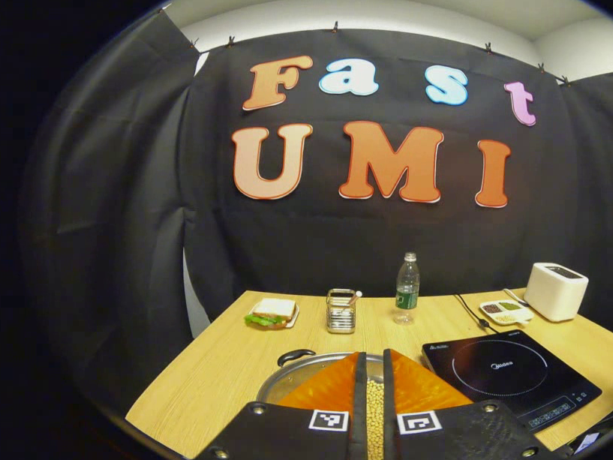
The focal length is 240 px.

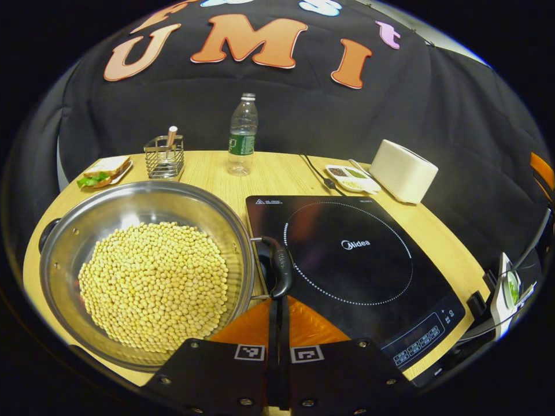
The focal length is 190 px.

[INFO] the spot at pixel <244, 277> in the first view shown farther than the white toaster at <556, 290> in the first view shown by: 0.64 m
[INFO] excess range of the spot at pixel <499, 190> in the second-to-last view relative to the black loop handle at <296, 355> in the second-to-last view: 0.34 m
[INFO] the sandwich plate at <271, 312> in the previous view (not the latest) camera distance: 0.63 m
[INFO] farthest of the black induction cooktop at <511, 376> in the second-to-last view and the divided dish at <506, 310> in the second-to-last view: the divided dish
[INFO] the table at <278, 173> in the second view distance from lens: 0.54 m
